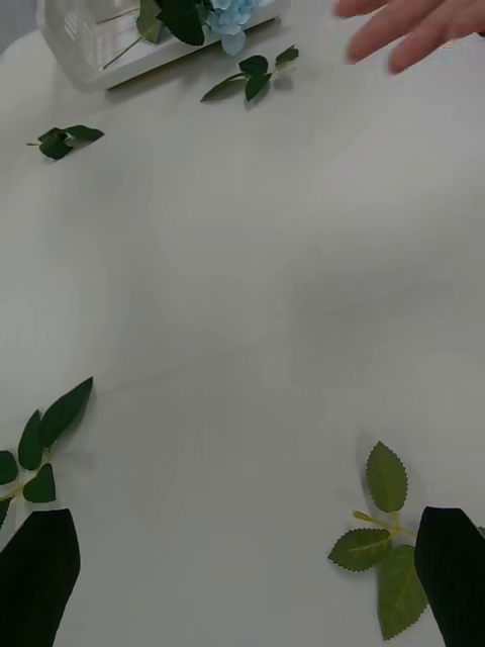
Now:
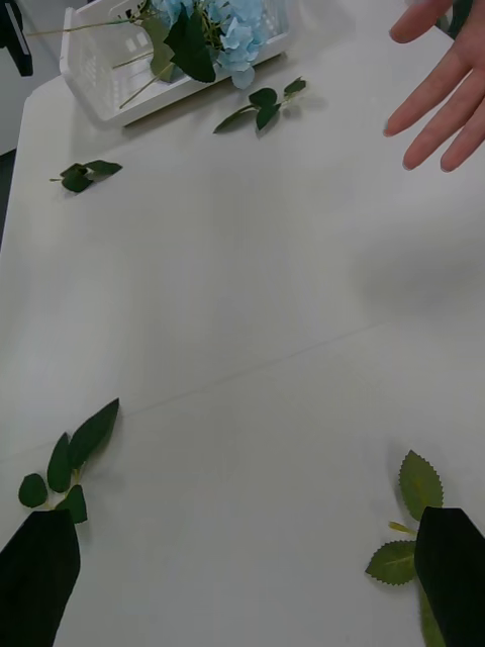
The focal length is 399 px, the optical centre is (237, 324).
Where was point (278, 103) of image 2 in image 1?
[269, 73]
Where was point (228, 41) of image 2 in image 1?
[219, 2]
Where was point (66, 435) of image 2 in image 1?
[38, 412]
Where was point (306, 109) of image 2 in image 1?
[298, 80]
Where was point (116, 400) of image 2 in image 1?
[90, 379]
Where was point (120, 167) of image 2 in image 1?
[102, 133]
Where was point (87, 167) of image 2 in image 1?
[66, 132]
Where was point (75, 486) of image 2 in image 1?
[45, 465]
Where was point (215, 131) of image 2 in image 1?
[203, 100]
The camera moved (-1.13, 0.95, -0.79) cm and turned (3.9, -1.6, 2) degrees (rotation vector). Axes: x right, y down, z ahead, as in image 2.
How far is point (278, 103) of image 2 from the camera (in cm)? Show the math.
Same point in image 1: (269, 73)
Lens distortion: small
Corrected for the turn = (269, 73) rotated by (-3.9, 1.6, -2) degrees = (271, 108)
Parallax in x = 271 - 278 = -7 px, too small to triangulate
Depth by eye ~ 58.0 cm
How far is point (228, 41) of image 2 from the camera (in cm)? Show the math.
Same point in image 1: (219, 2)
Lens distortion: too large to triangulate
Depth by eye ~ 58.4 cm
